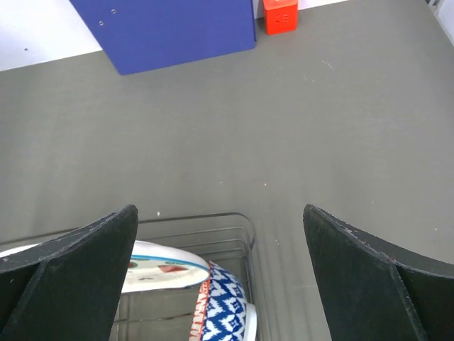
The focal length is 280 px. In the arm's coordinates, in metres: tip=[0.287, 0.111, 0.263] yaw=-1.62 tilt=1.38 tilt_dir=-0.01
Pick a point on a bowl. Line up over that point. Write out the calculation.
Bowl: pixel (223, 305)
Going straight down, the gripper lands at: (258, 277)
Gap right in the image: about -0.022 m
Gap up in the image: about -0.039 m
Image right, in the arm's axes = (cos(yaw), sin(yaw)) = (cos(-1.62), sin(-1.62)) = (-0.049, -0.999)
Image up, in the arm's axes = (-sin(yaw), cos(yaw)) = (0.999, -0.049)
Move = gap right * image right + gap up * image up = -0.022 * (-0.049, -0.999) + (-0.039) * (0.999, -0.049) = (-0.038, 0.024) m
Target = tip + move = (0.287, 0.111) + (-0.038, 0.024) = (0.249, 0.135) m
Distance to move = sqrt((-0.038)^2 + 0.024^2) = 0.045 m
Lined up already (within 0.02 m)? 0.045 >= 0.02, so no
